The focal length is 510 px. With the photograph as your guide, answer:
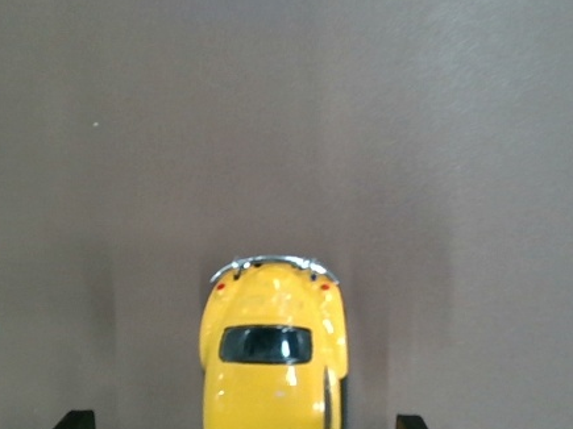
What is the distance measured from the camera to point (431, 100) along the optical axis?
0.16m

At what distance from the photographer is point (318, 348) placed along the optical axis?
0.14 m

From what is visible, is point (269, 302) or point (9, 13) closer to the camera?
point (269, 302)

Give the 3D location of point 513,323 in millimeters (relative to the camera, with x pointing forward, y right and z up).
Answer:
(161, 73, -35)

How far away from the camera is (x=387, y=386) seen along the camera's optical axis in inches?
6.49

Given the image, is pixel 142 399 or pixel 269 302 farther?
pixel 142 399

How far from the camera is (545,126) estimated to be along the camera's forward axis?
160 millimetres

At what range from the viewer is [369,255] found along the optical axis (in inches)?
6.51

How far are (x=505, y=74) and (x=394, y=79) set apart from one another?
34mm

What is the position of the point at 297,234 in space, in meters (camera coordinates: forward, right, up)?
(0.167, 0.003, -0.007)

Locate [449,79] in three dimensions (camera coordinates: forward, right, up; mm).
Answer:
(163, 51, 42)

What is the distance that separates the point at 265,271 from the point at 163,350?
5.3 centimetres

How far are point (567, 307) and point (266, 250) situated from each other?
0.10 metres

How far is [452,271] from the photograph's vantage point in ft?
0.54

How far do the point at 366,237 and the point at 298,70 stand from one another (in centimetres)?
5.8

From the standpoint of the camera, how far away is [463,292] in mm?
163

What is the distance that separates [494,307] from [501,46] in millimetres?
82

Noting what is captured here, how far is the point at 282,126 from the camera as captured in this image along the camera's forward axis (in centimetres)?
16.7

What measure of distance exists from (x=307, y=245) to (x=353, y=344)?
0.04 meters

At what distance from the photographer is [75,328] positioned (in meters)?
0.17

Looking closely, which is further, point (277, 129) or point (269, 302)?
point (277, 129)
